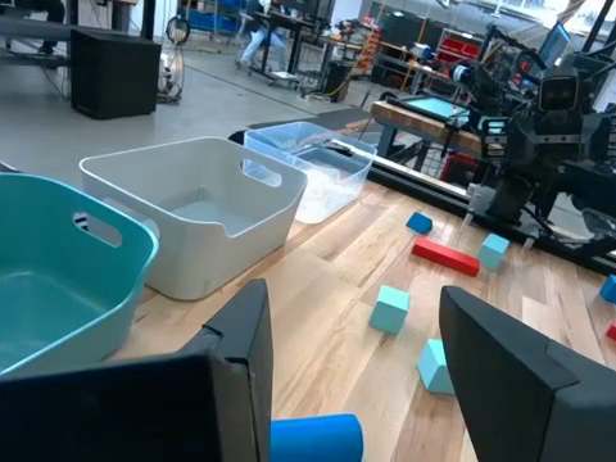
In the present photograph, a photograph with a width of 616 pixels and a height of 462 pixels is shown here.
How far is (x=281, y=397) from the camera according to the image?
0.29 meters

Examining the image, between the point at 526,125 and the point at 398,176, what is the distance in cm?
27.0

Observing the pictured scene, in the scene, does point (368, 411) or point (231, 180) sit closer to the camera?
point (368, 411)

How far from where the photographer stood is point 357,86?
4.40 m

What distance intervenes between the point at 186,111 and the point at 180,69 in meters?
0.40

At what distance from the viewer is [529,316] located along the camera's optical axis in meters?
0.46

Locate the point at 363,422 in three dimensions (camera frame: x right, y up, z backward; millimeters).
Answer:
(39, -133, -284)

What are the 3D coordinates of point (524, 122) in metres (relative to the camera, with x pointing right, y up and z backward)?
(0.304, 0.153, -0.554)

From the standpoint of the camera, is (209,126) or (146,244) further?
(209,126)

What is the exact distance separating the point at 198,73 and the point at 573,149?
16.196 feet

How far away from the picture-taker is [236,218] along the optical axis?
499 millimetres

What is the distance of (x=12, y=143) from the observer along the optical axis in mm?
2503

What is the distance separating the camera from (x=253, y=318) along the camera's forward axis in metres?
0.08

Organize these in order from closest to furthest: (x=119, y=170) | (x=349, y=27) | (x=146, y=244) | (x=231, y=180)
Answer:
(x=146, y=244), (x=119, y=170), (x=231, y=180), (x=349, y=27)

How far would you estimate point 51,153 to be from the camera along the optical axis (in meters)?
2.51

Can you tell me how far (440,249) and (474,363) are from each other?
47.7 cm

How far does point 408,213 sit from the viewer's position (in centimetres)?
66.3
